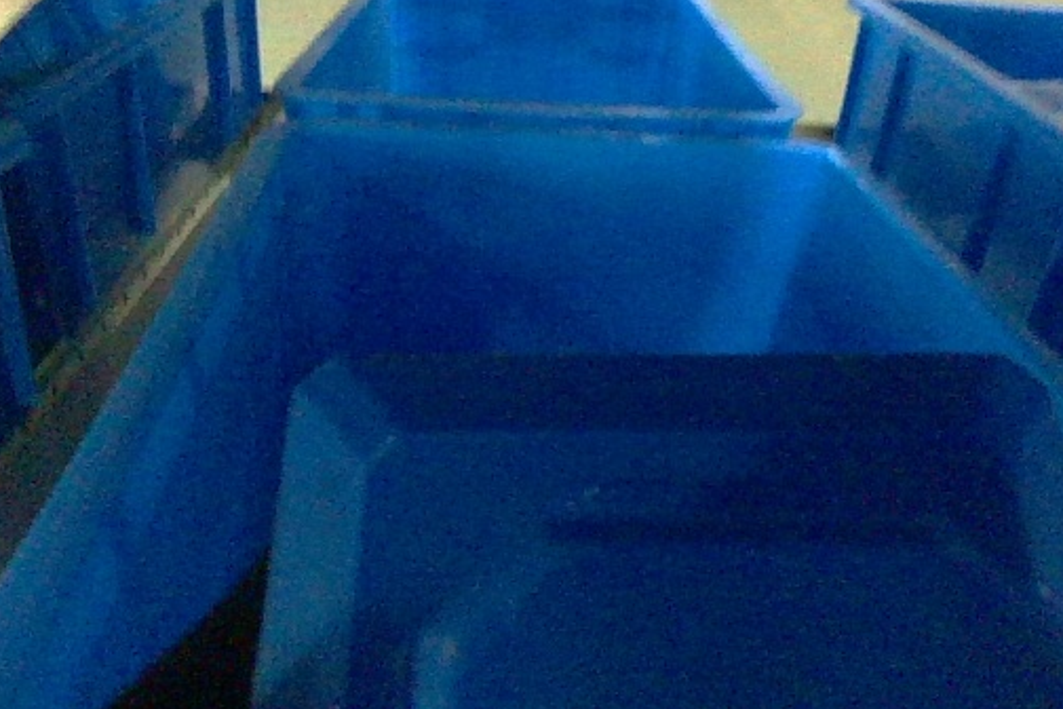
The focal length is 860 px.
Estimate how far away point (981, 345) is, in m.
0.331
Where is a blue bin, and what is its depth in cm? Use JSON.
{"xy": [433, 47], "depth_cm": 89.7}
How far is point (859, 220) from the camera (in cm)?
43.2
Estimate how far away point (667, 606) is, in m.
0.080
